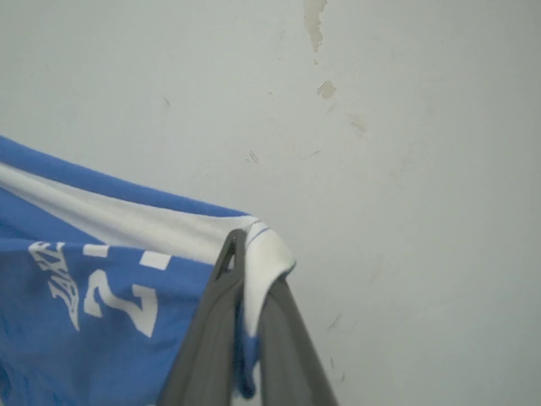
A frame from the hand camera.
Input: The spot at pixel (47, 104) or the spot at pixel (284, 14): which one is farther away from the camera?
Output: The spot at pixel (47, 104).
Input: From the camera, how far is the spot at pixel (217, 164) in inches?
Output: 12.7 inches.
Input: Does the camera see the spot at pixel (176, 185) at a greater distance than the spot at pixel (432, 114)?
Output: Yes.
